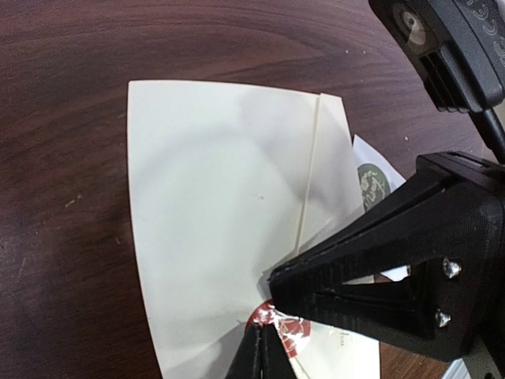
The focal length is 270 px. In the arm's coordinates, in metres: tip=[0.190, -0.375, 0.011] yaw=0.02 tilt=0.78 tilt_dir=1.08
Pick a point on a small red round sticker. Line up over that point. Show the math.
Small red round sticker: at (293, 329)
Spot straight below the gripper: (255, 331)
Gap right in the picture ≈ 0.017 m
Gap up in the picture ≈ -0.001 m
Picture right, in the arm's axes = (cos(yaw), sin(yaw)) = (cos(0.02), sin(0.02)) = (1.000, 0.020)
Picture up, in the arm's axes = (-sin(yaw), cos(yaw)) = (-0.020, 1.000)
Move = gap right × picture right + gap up × picture up = 0.017 × (1.000, 0.020) + (-0.001) × (-0.020, 1.000) = (0.017, -0.001) m
Goal = tip + move = (0.190, -0.375) + (0.017, -0.001) = (0.207, -0.376) m
Distance to move = √(0.017² + (-0.001)²) = 0.017 m
Lined up to begin with (within 0.02 m)? 0.017 < 0.02, so yes
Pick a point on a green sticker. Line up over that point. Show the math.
Green sticker: at (374, 183)
Spot straight below the gripper: (255, 331)
Gap right in the picture ≈ 0.072 m
Gap up in the picture ≈ 0.072 m
Picture right, in the arm's axes = (cos(yaw), sin(yaw)) = (cos(0.02), sin(0.02)) = (1.000, 0.020)
Picture up, in the arm's axes = (-sin(yaw), cos(yaw)) = (-0.020, 1.000)
Move = gap right × picture right + gap up × picture up = 0.072 × (1.000, 0.020) + 0.072 × (-0.020, 1.000) = (0.071, 0.073) m
Goal = tip + move = (0.190, -0.375) + (0.071, 0.073) = (0.261, -0.302) m
Distance to move = √(0.071² + 0.073²) = 0.102 m
Lined up to begin with (within 0.02 m)? 0.102 ≥ 0.02, so no
